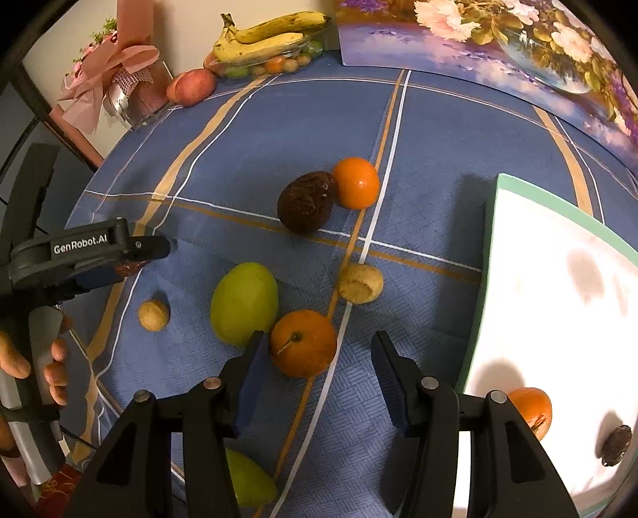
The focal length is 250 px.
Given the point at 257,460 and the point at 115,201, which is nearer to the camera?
the point at 257,460

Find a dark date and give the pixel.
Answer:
(615, 438)

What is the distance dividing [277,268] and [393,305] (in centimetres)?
7.8

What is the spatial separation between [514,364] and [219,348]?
0.618 ft

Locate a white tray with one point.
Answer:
(558, 302)

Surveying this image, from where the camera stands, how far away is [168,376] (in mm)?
148

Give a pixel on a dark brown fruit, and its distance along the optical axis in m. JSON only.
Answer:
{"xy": [306, 201], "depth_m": 0.139}

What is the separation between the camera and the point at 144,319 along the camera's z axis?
148mm

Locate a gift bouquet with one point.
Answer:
(120, 83)

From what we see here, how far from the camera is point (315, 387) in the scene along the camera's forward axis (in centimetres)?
12.8

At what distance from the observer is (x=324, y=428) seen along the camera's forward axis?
0.118m

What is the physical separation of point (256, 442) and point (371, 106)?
302mm

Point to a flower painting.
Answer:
(499,43)

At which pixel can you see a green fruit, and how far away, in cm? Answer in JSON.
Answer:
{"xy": [244, 302], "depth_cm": 12.1}

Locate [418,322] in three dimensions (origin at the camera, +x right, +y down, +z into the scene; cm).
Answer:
(5.8, 2.8, 12.9)

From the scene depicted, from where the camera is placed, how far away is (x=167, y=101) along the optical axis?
354 mm

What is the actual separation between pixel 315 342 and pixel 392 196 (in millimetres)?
114

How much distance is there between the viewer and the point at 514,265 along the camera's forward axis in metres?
0.123

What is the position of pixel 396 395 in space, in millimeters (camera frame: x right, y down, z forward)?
(27, 42, 73)

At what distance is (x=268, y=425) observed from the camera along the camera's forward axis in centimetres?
12.4

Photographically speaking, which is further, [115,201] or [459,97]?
[115,201]

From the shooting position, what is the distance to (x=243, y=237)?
176 mm

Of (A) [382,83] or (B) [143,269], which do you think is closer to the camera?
(B) [143,269]
